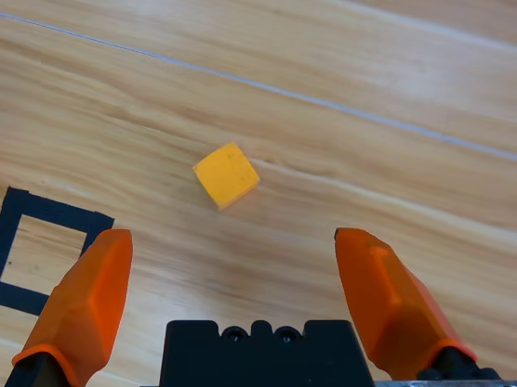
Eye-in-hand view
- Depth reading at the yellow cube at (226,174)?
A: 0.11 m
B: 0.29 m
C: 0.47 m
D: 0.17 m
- B
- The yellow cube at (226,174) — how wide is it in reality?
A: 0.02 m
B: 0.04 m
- B
